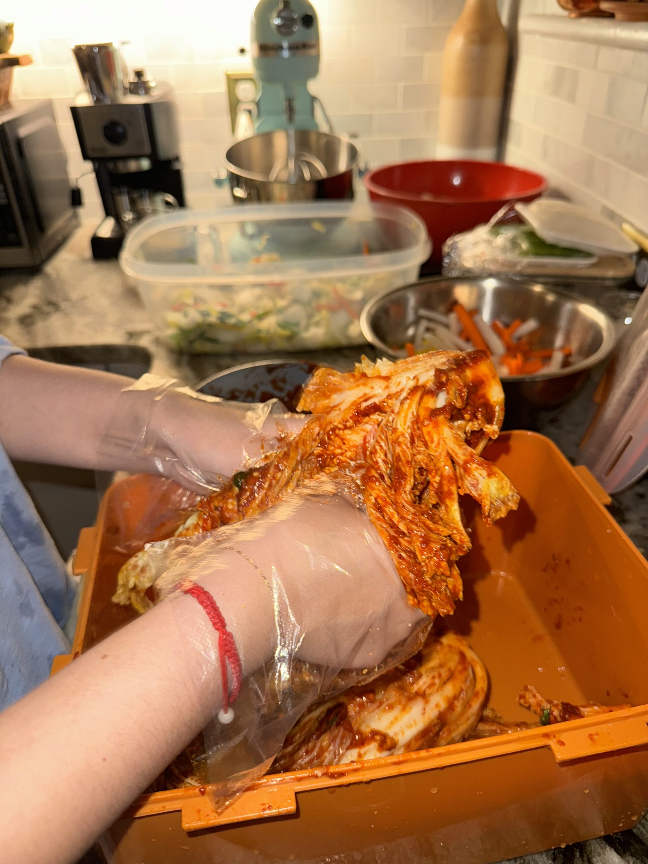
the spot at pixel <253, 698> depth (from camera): 453 mm
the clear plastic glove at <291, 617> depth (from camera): 448 mm
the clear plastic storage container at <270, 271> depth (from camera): 776 mm
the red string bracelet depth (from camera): 419 mm
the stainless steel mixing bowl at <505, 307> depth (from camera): 823 mm
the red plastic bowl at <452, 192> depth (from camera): 1101 mm
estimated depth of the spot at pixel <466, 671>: 569 mm
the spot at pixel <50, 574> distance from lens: 634 mm
